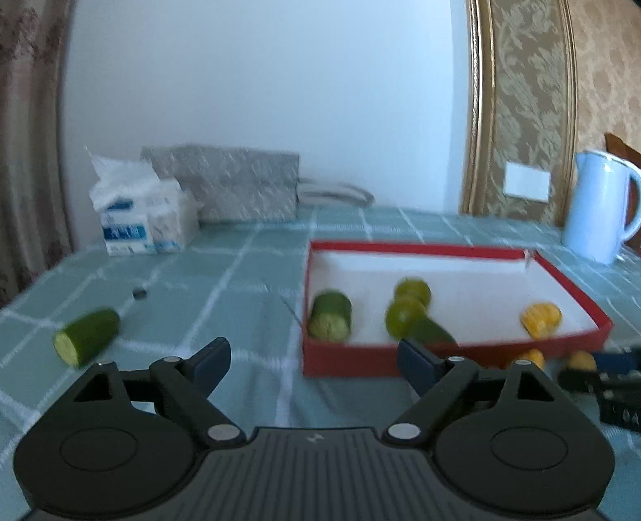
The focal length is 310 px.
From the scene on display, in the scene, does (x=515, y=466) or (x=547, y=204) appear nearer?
(x=515, y=466)

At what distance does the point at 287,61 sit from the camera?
2.258 ft

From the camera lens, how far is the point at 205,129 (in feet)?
2.473

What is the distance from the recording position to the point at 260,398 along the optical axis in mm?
188

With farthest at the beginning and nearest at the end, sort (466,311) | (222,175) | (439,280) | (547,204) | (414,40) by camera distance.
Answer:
(547,204) > (414,40) > (222,175) > (439,280) > (466,311)

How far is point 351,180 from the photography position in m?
0.815

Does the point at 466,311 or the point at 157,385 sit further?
the point at 466,311

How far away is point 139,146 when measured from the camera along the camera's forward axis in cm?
75.9

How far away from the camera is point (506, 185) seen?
72.1cm

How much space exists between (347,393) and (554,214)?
0.931m

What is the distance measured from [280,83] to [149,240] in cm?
56.3

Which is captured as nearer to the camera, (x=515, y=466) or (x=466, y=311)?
(x=515, y=466)

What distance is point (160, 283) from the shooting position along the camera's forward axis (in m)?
0.321

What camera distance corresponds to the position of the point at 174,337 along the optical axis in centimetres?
24.0

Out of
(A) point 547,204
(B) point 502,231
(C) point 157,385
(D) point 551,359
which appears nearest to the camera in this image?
(C) point 157,385

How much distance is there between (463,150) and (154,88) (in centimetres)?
87.5

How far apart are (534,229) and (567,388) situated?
1.902 ft

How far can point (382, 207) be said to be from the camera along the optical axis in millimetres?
663

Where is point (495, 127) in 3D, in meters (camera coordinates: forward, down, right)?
(0.662, -0.352, 0.463)

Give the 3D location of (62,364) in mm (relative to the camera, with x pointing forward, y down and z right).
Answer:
(181, 86, -219)

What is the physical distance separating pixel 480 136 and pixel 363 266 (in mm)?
567

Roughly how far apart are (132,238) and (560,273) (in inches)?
23.07

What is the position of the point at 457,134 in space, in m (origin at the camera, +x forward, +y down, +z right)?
(0.722, -0.342, 0.371)
